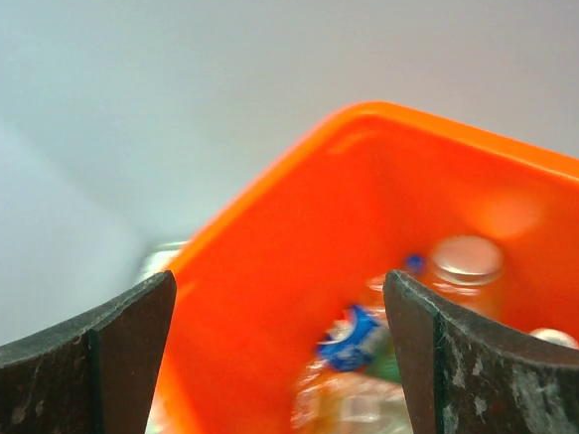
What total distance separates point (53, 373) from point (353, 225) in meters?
0.350

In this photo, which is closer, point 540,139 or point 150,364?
point 150,364

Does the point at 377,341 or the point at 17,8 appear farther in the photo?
the point at 17,8

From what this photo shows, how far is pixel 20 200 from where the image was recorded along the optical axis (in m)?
0.772

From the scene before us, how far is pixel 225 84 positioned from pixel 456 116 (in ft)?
1.098

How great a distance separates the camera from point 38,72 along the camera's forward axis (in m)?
0.678

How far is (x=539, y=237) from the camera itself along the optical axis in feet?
0.961

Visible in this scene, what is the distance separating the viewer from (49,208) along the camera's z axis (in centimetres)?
81.9

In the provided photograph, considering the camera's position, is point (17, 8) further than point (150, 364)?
Yes

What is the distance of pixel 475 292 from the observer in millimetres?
314

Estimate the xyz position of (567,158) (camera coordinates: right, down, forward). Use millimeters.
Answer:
(182, -38, 251)

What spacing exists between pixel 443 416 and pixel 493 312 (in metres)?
0.280

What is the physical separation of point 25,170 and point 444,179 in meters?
0.805

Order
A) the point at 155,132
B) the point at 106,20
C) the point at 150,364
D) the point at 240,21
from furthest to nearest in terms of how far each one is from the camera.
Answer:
the point at 155,132 > the point at 106,20 > the point at 240,21 > the point at 150,364

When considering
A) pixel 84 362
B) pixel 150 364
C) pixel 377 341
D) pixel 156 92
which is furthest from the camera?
pixel 156 92

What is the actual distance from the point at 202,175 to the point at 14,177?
36.6 centimetres

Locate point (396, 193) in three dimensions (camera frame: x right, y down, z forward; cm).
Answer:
(11.2, -2.5, 40.6)

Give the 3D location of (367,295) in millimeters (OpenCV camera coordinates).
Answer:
(92, 92, 454)

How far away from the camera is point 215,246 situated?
1.113 feet

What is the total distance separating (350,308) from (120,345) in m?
0.360

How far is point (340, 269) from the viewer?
16.66 inches

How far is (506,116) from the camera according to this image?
501 mm

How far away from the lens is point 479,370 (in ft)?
0.235
